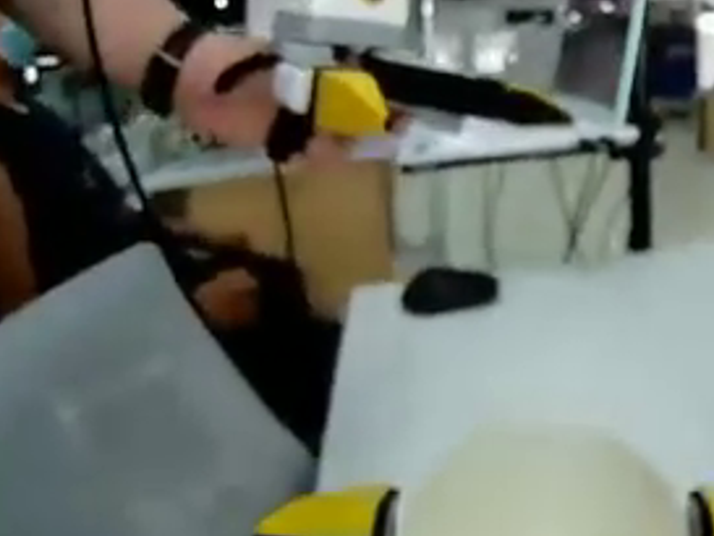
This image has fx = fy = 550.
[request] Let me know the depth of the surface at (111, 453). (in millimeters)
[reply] It's roughly 235 millimeters from the lens.
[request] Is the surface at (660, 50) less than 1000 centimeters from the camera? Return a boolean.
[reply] true
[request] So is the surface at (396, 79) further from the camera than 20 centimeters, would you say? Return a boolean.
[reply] true
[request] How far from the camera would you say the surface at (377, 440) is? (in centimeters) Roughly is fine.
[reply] Its depth is about 36 centimeters.
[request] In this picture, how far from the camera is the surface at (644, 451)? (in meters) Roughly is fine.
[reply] It's roughly 0.29 meters from the lens.
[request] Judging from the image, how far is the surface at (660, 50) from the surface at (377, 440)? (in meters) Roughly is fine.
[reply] My estimate is 6.02 meters.
